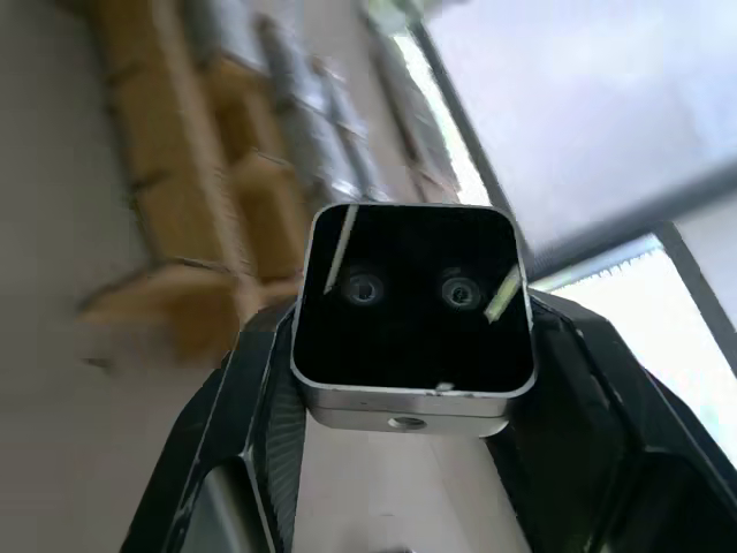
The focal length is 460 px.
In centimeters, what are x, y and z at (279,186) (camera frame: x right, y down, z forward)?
(-3.7, -3.9, 20.0)

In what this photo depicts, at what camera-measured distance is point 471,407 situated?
0.079 metres

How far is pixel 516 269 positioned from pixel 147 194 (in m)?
0.140

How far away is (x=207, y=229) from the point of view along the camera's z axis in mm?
153

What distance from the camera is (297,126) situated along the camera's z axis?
0.740ft

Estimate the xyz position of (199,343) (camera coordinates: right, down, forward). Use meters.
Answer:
(-0.053, 0.022, 0.148)

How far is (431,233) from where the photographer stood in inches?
3.58

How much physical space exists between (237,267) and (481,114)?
772 millimetres

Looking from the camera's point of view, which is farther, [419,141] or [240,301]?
[419,141]

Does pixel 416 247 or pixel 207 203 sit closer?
pixel 416 247

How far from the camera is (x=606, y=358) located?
67mm

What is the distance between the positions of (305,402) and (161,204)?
0.112m

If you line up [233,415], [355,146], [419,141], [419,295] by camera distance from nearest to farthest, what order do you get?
[233,415] → [419,295] → [355,146] → [419,141]

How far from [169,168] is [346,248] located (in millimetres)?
106

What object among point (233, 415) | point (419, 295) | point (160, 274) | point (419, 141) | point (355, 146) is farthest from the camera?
point (419, 141)

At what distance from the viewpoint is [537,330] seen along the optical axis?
0.079m

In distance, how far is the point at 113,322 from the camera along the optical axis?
14.4 cm

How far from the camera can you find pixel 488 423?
0.084 metres

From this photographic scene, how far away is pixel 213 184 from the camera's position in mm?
162

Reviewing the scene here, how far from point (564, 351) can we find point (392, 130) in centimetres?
49.3

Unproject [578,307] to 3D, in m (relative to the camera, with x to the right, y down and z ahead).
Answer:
(0.039, 0.006, 0.081)

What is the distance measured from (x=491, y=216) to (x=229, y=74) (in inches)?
5.81

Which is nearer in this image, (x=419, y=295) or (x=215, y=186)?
(x=419, y=295)
